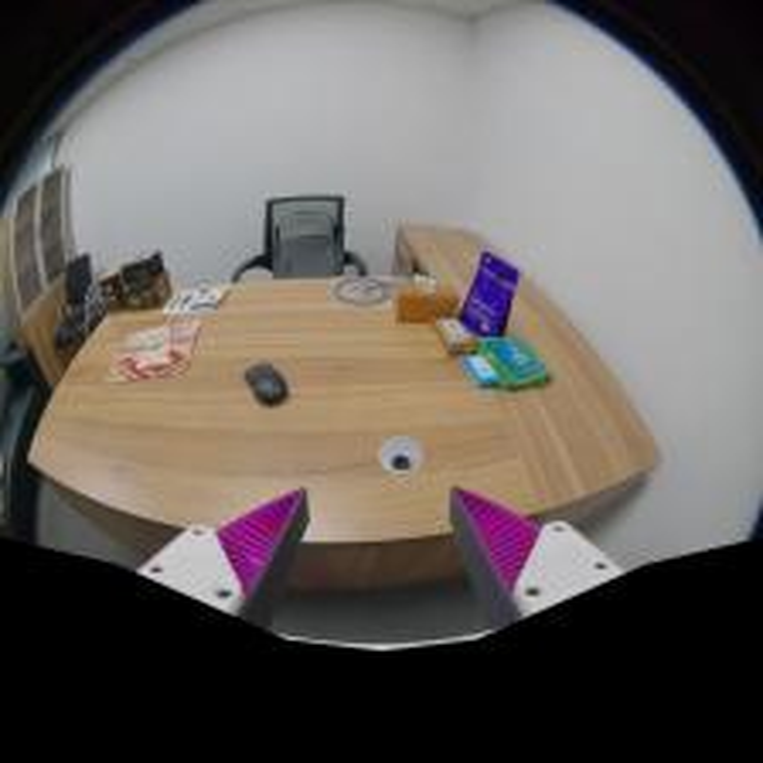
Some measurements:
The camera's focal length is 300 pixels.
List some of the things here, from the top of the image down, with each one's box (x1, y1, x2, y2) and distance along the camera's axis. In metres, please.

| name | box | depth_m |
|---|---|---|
| black mesh office chair | [232, 194, 368, 283] | 1.274 |
| purple box | [460, 252, 521, 337] | 0.667 |
| brown cardboard box | [126, 269, 174, 310] | 0.669 |
| coiled grey cable | [334, 276, 395, 307] | 0.818 |
| small yellow box | [429, 317, 477, 354] | 0.633 |
| red and beige paper | [106, 320, 201, 385] | 0.567 |
| small blue box | [463, 354, 497, 388] | 0.589 |
| black computer mouse | [245, 364, 290, 405] | 0.490 |

